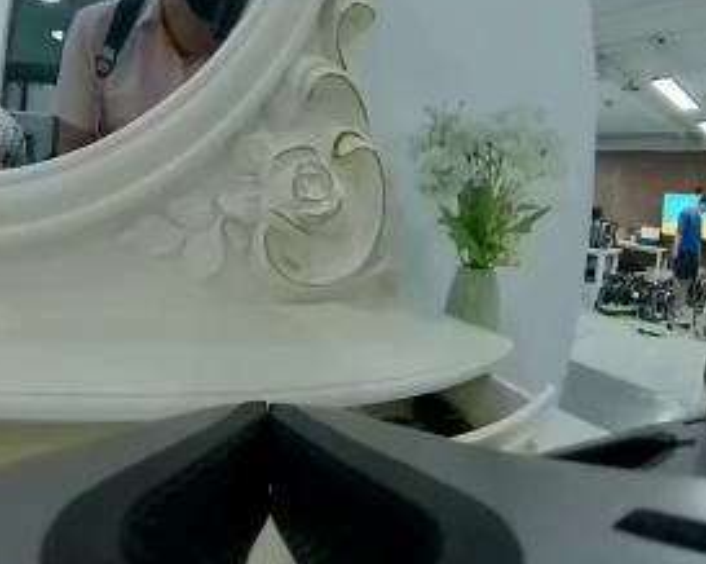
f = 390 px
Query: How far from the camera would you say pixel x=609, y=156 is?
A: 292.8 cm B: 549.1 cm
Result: B
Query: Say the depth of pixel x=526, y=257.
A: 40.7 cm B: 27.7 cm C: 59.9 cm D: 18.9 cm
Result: C
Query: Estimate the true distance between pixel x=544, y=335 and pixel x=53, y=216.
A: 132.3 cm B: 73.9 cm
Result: B
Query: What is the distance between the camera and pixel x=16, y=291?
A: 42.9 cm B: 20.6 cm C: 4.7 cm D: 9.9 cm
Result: B
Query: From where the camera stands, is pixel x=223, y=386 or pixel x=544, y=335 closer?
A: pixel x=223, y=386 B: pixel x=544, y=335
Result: A
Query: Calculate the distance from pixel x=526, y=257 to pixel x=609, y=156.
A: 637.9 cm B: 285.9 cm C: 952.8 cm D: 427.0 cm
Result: A
